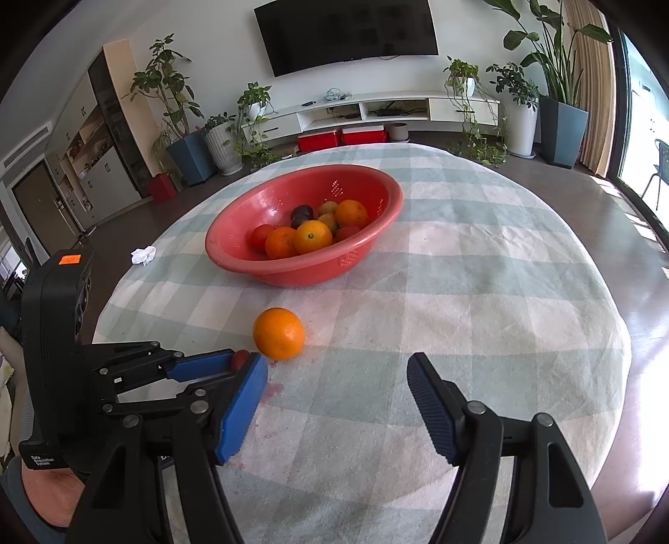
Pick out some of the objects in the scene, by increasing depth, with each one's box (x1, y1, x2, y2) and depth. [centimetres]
- orange fruit: [253, 308, 305, 360], 17.1 cm
- orange fruit: [294, 220, 332, 254], 21.9 cm
- red tomato: [334, 226, 361, 243], 24.1 cm
- orange fruit: [265, 227, 298, 259], 24.2 cm
- orange fruit: [334, 200, 369, 228], 25.2 cm
- red tomato: [249, 224, 276, 253], 26.8 cm
- red plastic colander: [205, 164, 403, 287], 30.3 cm
- crumpled white tissue: [131, 246, 156, 266], 34.6 cm
- white TV stand: [258, 91, 499, 141], 139.8 cm
- potted green plant: [203, 112, 243, 176], 173.4 cm
- red storage box: [342, 125, 387, 145], 175.4 cm
- red storage box: [297, 129, 341, 152], 186.3 cm

